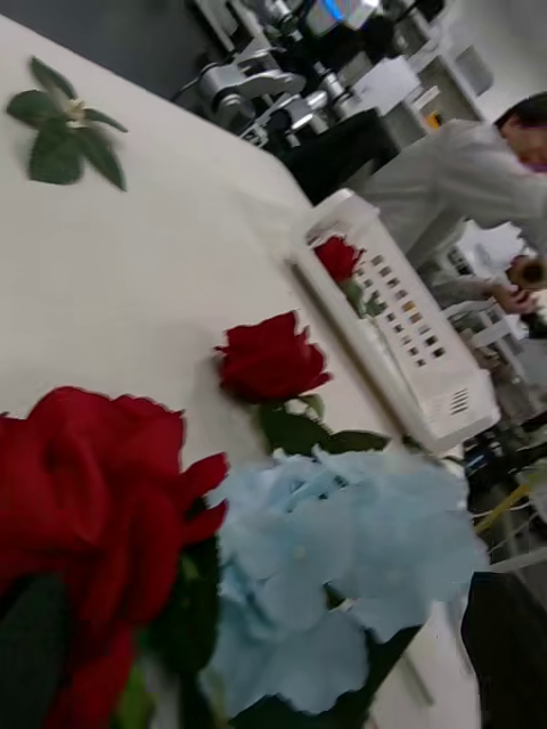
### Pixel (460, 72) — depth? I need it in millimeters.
4794 millimeters

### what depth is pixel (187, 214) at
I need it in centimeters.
45.7 centimeters

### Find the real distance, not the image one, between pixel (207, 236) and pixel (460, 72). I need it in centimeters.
570.4 centimeters

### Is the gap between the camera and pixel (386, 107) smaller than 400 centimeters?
yes

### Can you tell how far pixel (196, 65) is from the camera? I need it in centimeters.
441.0 centimeters

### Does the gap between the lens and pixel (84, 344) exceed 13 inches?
no

